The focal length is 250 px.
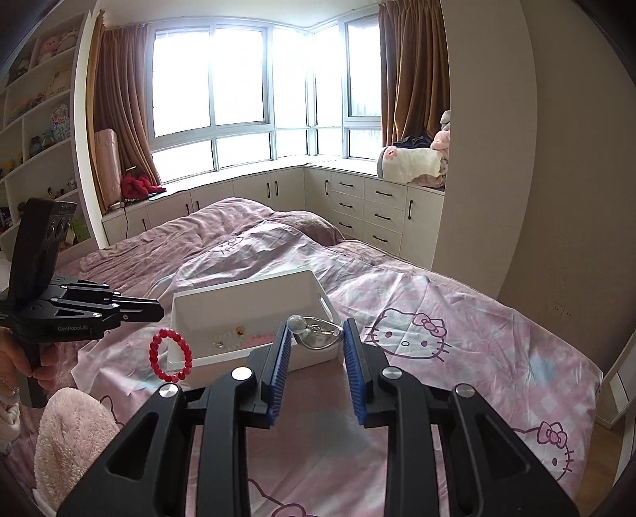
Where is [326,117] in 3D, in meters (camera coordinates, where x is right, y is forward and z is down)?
(0.100, 2.477, -1.713)

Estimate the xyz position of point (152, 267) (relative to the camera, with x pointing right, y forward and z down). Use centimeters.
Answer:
(-58.6, 72.6, 0.8)

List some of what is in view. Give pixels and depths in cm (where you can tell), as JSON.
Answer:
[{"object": "pearl", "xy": [316, 332], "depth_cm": 12.3}, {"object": "red bracelet", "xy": [170, 355]}, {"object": "rumpled duvet", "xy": [247, 227]}, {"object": "fuzzy pink sleeve", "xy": [72, 430]}, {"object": "bin", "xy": [254, 302], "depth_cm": 49.3}]

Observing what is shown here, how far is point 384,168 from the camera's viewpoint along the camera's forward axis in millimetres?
1463

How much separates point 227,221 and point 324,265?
22.16 inches

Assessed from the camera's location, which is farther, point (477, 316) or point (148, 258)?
point (148, 258)

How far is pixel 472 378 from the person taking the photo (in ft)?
1.083

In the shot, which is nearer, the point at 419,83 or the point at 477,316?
the point at 477,316

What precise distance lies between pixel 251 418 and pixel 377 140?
2518mm

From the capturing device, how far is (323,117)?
251.8cm

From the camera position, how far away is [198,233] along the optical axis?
948mm

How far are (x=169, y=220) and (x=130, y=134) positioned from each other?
873 mm

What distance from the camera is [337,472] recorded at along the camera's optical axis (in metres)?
0.244

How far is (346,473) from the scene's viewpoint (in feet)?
0.793

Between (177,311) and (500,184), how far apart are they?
111.7 centimetres

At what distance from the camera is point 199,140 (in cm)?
193.5

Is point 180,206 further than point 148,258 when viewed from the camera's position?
Yes

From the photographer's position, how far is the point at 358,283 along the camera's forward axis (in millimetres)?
608
